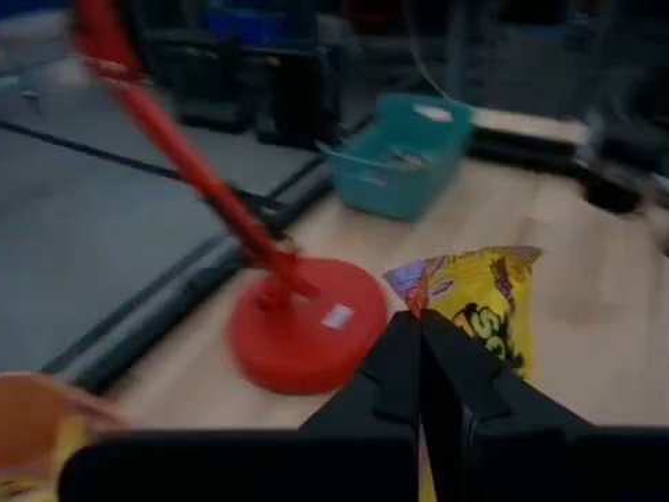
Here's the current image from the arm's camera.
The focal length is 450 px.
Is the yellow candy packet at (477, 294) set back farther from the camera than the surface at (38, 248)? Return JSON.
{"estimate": false}
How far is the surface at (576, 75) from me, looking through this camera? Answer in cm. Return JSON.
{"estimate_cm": 303}
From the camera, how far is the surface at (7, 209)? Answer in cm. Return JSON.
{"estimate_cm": 237}
